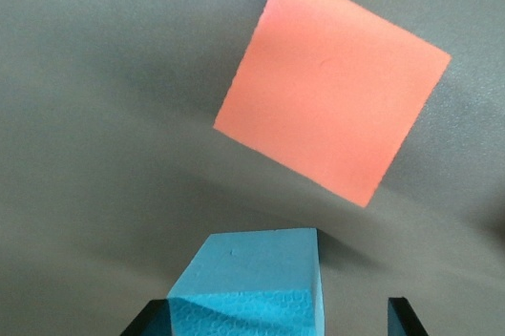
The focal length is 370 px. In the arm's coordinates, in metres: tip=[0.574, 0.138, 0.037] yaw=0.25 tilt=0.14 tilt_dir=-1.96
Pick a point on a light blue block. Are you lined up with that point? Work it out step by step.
Light blue block: pixel (247, 315)
Going straight down, the gripper lands at: (279, 303)
Offset right in the picture: about -0.007 m
Offset up in the picture: about 0.011 m, after correcting for the viewing angle (in raw pixels, the point is below the landing spot)
Picture right, in the arm's axes = (cos(yaw), sin(yaw)) = (cos(0.25), sin(0.25)) = (0.969, 0.247)
Picture up, in the arm's axes = (-sin(yaw), cos(yaw)) = (-0.247, 0.969)
Move = offset right * picture right + offset up * picture up = -0.007 * (0.969, 0.247) + 0.011 * (-0.247, 0.969) = (-0.009, 0.009) m
Goal = tip + move = (0.574, 0.138) + (-0.009, 0.009) = (0.565, 0.147) m
Length of the move = sqrt((-0.009)^2 + 0.009^2) = 0.013 m
Lined up (within 0.02 m)? 0.013 < 0.02, so yes
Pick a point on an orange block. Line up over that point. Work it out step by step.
Orange block: pixel (332, 86)
Going straight down, the gripper lands at: (279, 303)
Offset right in the picture: about 0.024 m
Offset up in the picture: about 0.094 m
Picture right, in the arm's axes = (cos(yaw), sin(yaw)) = (cos(0.25), sin(0.25)) = (0.969, 0.247)
Picture up, in the arm's axes = (-sin(yaw), cos(yaw)) = (-0.247, 0.969)
Move = offset right * picture right + offset up * picture up = 0.024 * (0.969, 0.247) + 0.094 * (-0.247, 0.969) = (0.000, 0.097) m
Goal = tip + move = (0.574, 0.138) + (0.000, 0.097) = (0.574, 0.235) m
Length of the move = sqrt(0.000^2 + 0.097^2) = 0.097 m
Lined up already (within 0.02 m)? 0.097 >= 0.02, so no
